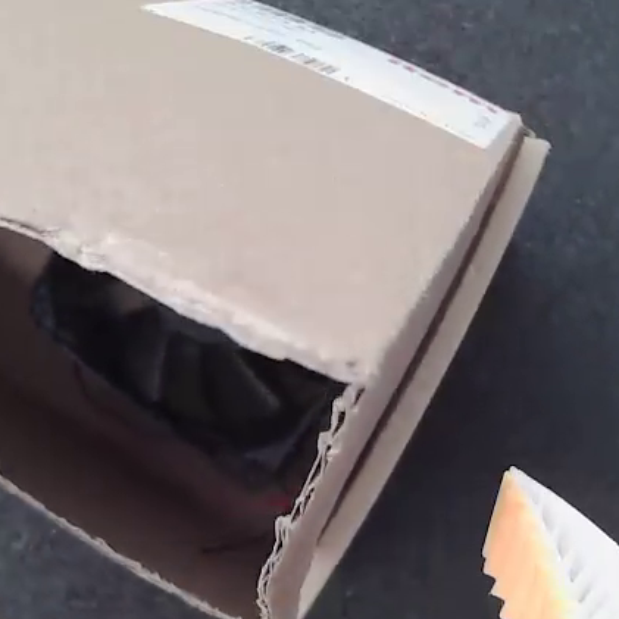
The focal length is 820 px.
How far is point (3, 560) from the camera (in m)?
0.277
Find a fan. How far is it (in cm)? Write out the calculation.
Position in the image: (241, 405)
Edges: (33, 309), (304, 437)
Apparent size = √((304 − 33)² + (437 − 309)²) = 300 px
Real size ≈ 8.8 cm
Depth = focal length × real size / apparent size = 820 × 8.8 / 300 = 24.1 cm
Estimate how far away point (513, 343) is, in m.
0.240
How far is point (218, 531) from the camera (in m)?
0.229
